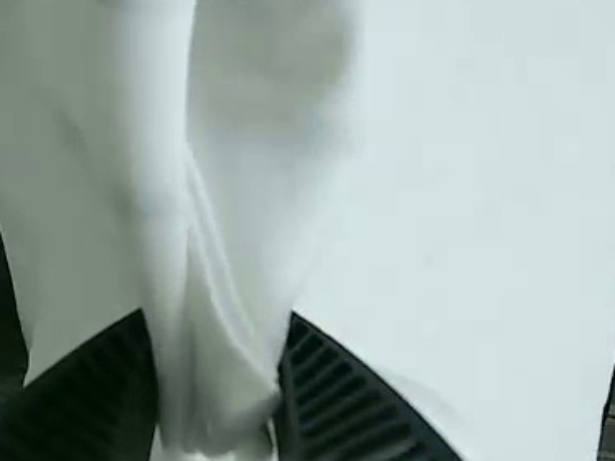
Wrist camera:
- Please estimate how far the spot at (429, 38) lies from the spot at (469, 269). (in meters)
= 0.113
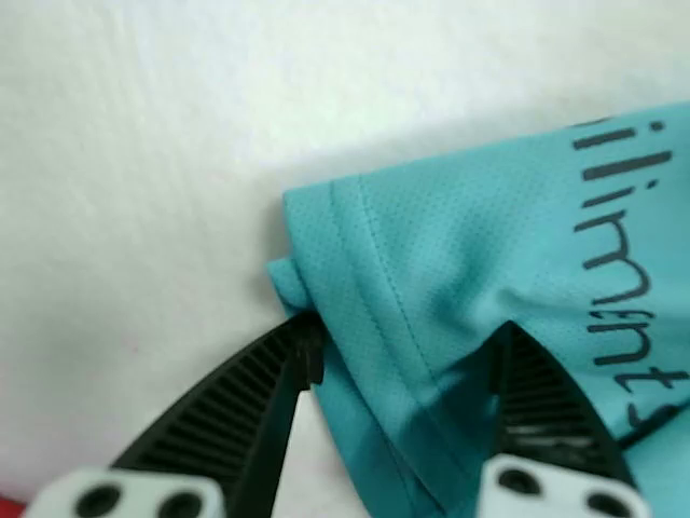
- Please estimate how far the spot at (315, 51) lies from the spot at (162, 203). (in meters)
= 0.053
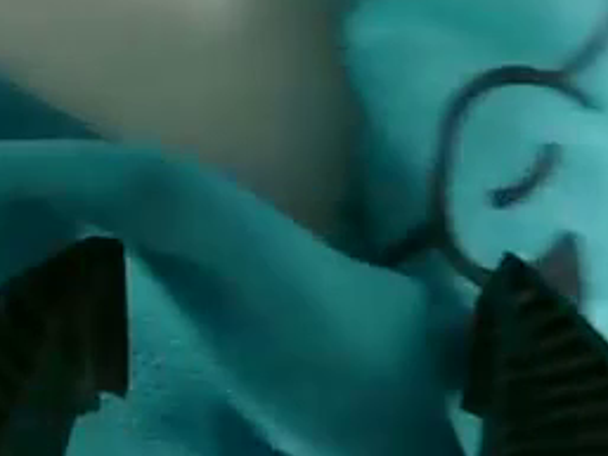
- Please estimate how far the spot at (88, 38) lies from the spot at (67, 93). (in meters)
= 0.008
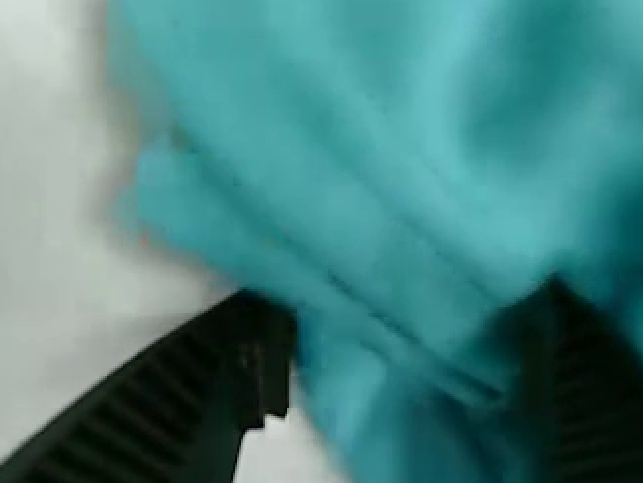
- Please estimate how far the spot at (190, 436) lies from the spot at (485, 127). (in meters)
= 0.051
